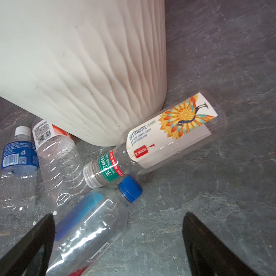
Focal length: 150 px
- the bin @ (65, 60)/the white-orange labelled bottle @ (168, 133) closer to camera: bin
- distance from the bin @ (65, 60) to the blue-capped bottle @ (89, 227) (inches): 7.0
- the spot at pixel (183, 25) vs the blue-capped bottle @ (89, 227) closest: blue-capped bottle @ (89, 227)
